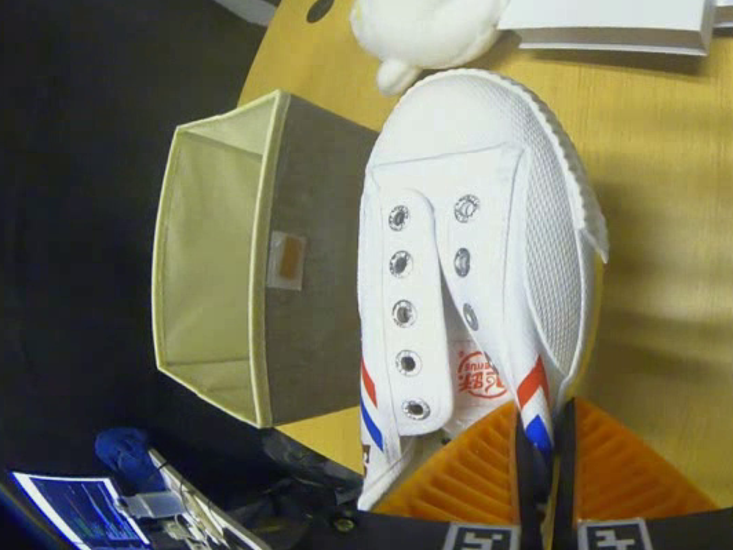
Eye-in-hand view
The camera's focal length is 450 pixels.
Find the storage box. Give the pixel, then the depth in m.
Answer: (259, 257), 0.31m
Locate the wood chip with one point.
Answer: I can't spot any wood chip.
